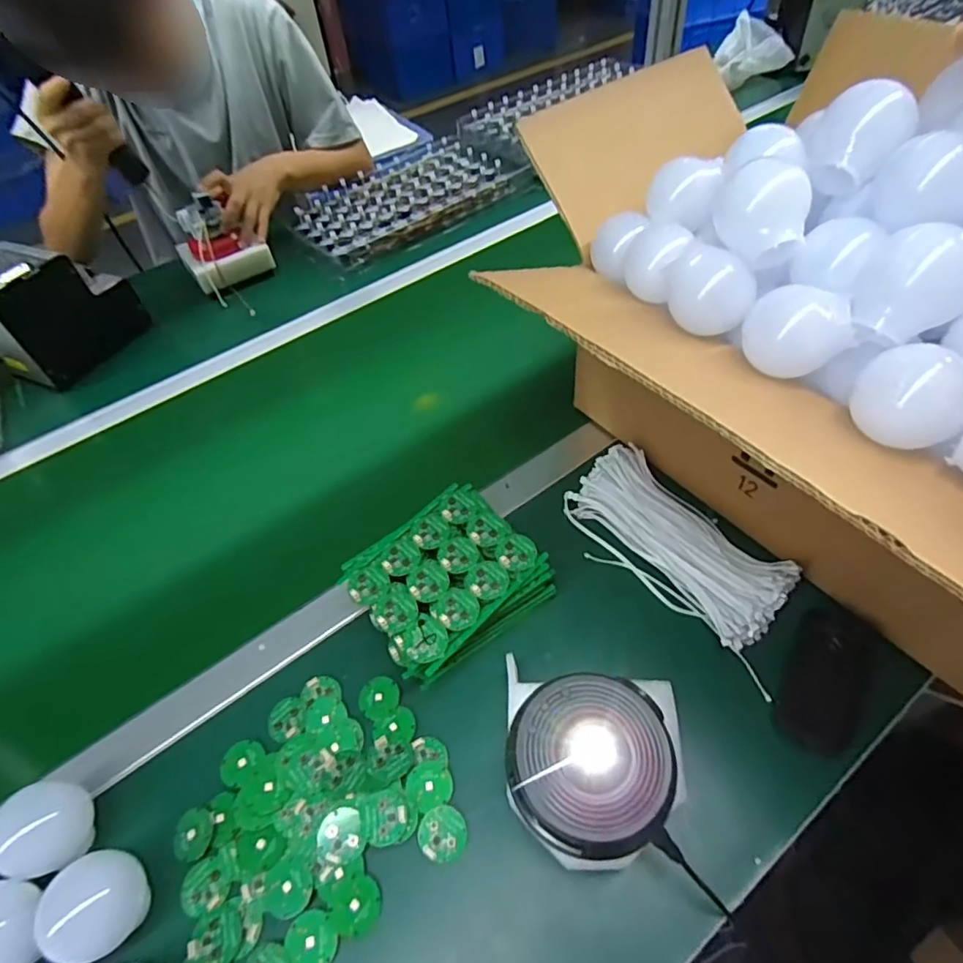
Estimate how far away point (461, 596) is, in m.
0.472
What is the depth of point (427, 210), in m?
0.990
